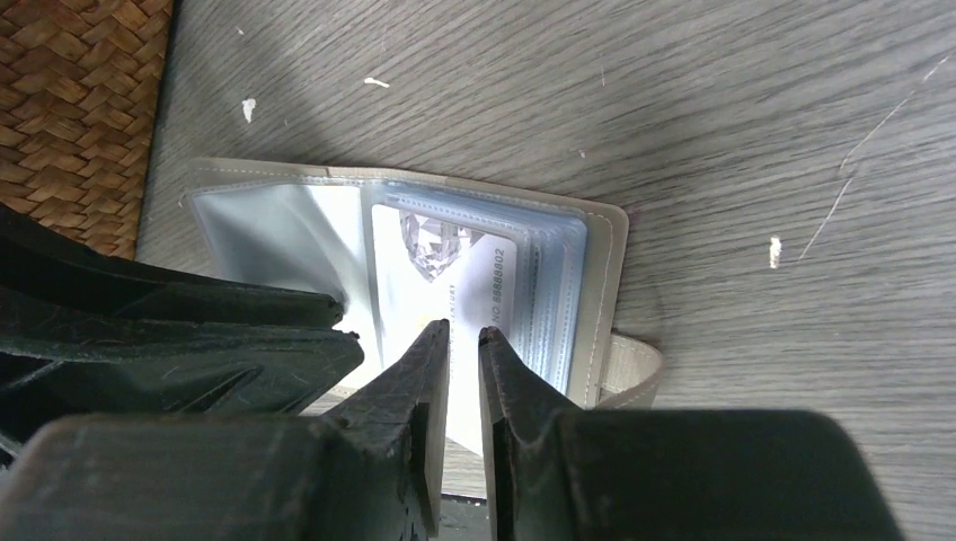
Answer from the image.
To centre the brown wicker divided basket near [81, 45] in the frame, would a right or left pan of the camera help? left
If you guide a person sharing the camera's view toward the brown wicker divided basket near [81, 45] by clock directions, with 12 straight ahead, is it closer to 3 o'clock or 9 o'clock? 9 o'clock
